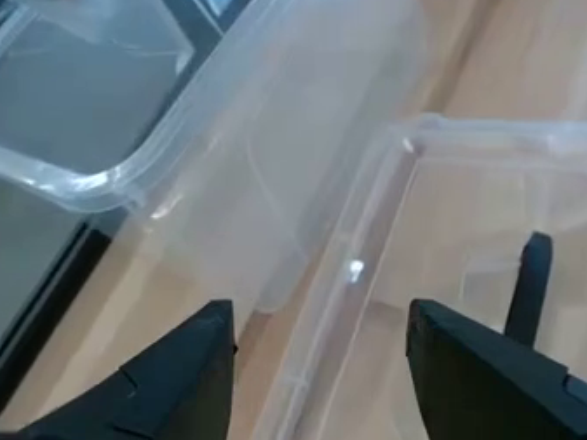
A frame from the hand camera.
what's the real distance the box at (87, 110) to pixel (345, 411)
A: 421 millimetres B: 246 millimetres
B
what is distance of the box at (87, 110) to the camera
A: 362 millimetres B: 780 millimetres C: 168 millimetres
A
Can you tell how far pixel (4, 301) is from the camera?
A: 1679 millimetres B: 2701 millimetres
A
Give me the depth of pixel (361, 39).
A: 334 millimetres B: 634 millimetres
A
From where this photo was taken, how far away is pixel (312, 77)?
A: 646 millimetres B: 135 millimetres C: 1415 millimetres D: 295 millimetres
D
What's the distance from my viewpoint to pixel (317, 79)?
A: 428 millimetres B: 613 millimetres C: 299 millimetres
C
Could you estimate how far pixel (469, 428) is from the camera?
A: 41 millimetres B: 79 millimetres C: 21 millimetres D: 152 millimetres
B
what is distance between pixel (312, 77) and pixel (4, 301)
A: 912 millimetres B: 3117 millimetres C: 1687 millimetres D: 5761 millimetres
C
